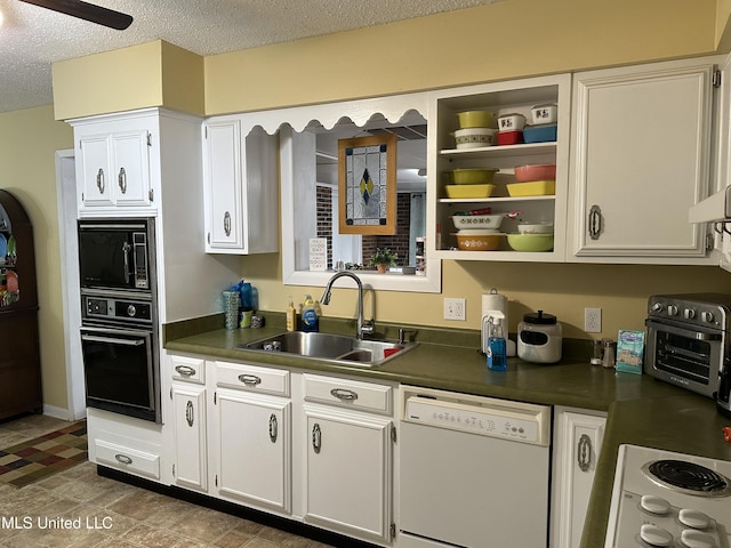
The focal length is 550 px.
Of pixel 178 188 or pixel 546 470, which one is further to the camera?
pixel 178 188

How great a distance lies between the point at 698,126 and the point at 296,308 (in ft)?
7.22

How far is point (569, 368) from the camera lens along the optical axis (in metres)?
2.34

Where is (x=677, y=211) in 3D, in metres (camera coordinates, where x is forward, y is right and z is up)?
(2.08, 1.18, 0.24)

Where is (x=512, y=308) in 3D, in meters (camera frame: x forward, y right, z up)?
(2.69, 0.72, -0.17)

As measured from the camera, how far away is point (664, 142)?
2.08m

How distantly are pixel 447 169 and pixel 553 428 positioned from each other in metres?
1.28

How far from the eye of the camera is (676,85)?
2.05 meters

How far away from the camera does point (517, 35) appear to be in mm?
2299

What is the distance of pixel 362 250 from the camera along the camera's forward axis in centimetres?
750

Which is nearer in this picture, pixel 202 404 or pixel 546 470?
pixel 546 470

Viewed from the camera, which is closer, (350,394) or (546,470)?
(546,470)

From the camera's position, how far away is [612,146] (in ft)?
7.07

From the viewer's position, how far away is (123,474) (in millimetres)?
3246

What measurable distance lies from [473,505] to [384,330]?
1070 millimetres

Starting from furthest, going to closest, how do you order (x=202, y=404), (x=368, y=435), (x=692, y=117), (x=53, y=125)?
1. (x=53, y=125)
2. (x=202, y=404)
3. (x=368, y=435)
4. (x=692, y=117)

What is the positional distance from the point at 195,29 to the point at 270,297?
5.06 ft

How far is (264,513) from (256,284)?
133cm

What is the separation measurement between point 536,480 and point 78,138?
9.82 feet

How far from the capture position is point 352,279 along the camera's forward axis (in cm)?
312

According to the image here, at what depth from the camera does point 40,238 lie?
429cm

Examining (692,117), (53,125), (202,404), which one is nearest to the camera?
(692,117)

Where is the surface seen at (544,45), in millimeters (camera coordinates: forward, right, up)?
(2248, 733, 939)
